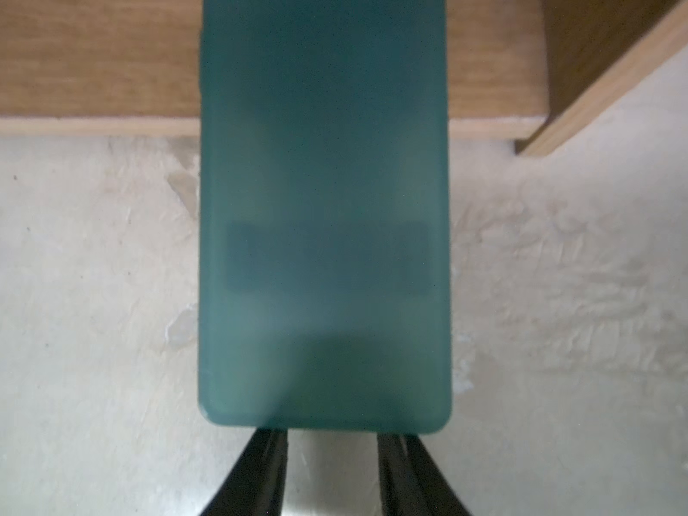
depth from camera for the spot at pixel column 133, row 169
Use cm. Answer in JSON. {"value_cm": 13.1}
Can you tell how far the spot at pixel column 321, row 462 is from the camera, in cm? Answer in JSON. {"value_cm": 10.6}
Can you tell how far the spot at pixel column 56, row 312 is from the camera, in cm? Answer in JSON. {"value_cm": 12.1}
Does the gap between the lens and the spot at pixel column 533, row 47 exceed 20 centimeters? Answer in JSON. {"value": false}
Less than 22 centimeters between the lens and the spot at pixel column 95, row 269? Answer in JSON. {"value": true}
Roughly how far is the spot at pixel column 516, row 346 from the spot at pixel column 620, row 142 in the actual scene, in cm? Answer in JSON. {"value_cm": 8.9}
